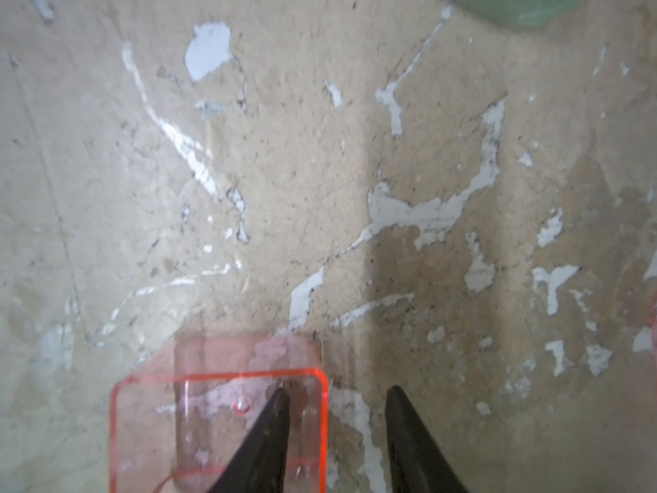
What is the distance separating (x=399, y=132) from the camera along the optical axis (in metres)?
0.096

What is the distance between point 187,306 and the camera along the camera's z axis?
0.303 ft

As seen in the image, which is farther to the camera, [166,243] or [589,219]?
[589,219]

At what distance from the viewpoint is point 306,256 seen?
0.096 m

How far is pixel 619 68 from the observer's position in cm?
10.6

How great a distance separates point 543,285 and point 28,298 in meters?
0.181

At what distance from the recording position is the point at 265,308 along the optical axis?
0.316ft

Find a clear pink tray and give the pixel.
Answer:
(221,426)

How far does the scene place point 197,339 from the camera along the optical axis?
0.094 meters

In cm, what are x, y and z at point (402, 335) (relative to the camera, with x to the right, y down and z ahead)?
(2.8, 3.2, 10.5)

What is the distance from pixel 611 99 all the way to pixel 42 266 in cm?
20.9

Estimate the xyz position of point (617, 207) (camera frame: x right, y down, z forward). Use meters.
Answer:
(0.122, -0.015, 0.114)

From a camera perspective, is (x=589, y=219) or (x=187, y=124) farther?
(x=589, y=219)

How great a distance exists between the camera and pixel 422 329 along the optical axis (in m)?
0.106

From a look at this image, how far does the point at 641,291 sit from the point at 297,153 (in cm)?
16.1

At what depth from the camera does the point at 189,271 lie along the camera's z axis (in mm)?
91

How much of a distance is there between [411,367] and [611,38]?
0.142m
